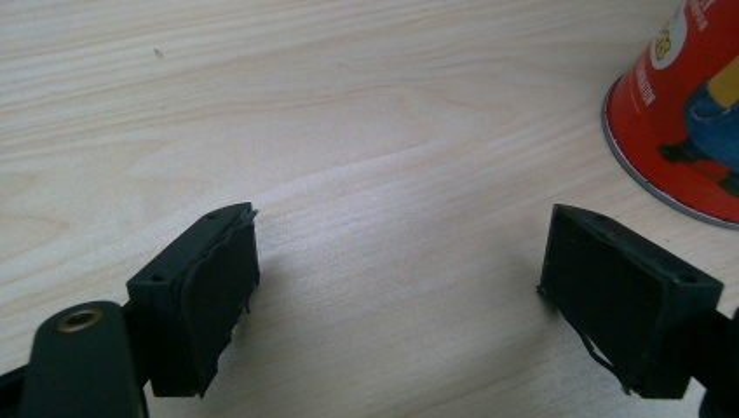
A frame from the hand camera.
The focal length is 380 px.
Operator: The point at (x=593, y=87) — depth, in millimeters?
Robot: Approximately 139 millimeters.
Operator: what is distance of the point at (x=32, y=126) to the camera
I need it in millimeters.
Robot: Approximately 130 millimeters.
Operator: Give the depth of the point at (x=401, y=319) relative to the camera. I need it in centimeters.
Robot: Approximately 9.9 centimeters.
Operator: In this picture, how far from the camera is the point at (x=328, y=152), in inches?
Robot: Approximately 4.9 inches.
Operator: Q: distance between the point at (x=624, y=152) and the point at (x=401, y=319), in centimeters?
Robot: Approximately 9.0 centimeters.
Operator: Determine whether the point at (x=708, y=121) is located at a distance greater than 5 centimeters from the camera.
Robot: Yep.
